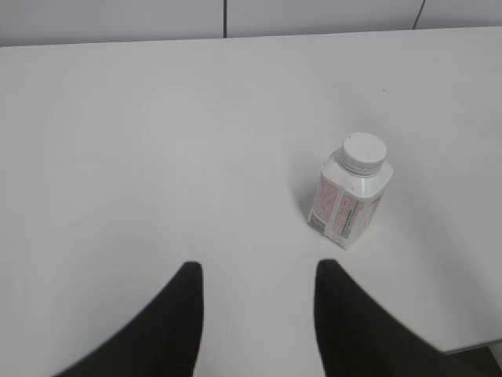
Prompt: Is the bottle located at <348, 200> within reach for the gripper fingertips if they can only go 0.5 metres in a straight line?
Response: yes

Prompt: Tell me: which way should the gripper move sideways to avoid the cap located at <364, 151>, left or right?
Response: left

